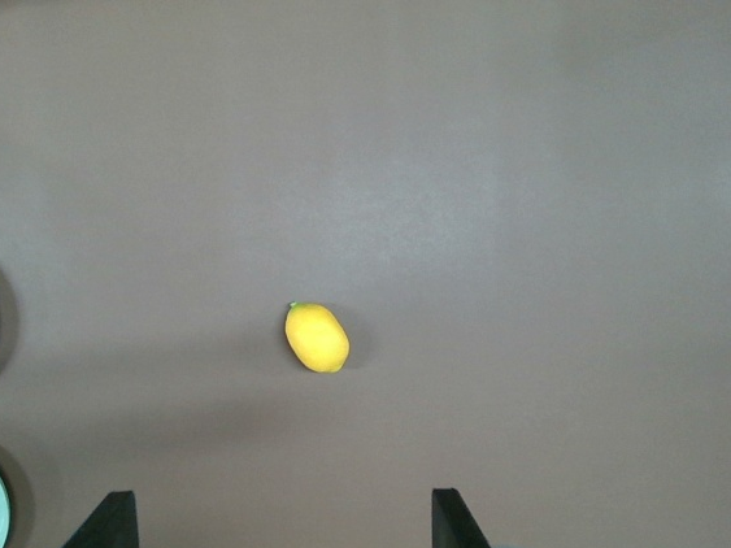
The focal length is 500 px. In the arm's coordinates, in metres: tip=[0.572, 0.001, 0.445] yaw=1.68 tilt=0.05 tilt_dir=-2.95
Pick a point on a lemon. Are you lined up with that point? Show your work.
Lemon: pixel (320, 343)
Going straight down, the gripper lands at: (307, 342)
Error right in the image: about 0.014 m
Error up in the image: about -0.002 m
Image right, in the arm's axes = (cos(yaw), sin(yaw)) = (cos(1.68), sin(1.68)) = (-0.109, 0.994)
Image up, in the arm's axes = (-sin(yaw), cos(yaw)) = (-0.994, -0.109)
Move = error right * image right + error up * image up = 0.014 * (-0.109, 0.994) + (-0.002) * (-0.994, -0.109) = (0.000, 0.014) m
Target = tip + move = (0.572, 0.001) + (0.000, 0.014) = (0.572, 0.015) m
Length of the move = sqrt(0.000^2 + 0.014^2) = 0.014 m
Lined up (within 0.02 m)? 0.014 < 0.02, so yes
